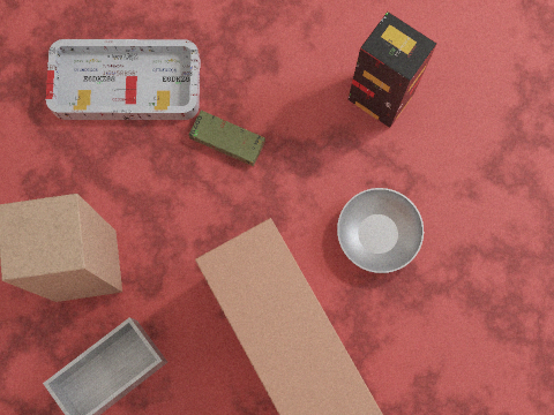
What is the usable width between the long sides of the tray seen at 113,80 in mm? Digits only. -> 62
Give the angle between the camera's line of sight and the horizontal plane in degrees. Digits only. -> 78
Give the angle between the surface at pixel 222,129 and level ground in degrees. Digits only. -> 0
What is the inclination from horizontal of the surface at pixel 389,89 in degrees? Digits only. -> 90
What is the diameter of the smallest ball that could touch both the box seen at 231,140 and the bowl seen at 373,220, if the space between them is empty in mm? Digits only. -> 97
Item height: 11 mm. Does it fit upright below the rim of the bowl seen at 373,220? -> yep
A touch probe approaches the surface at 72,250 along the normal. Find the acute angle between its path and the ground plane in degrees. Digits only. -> 90
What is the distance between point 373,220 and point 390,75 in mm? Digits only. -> 155
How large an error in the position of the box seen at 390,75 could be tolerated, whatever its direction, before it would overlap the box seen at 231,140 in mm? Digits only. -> 92
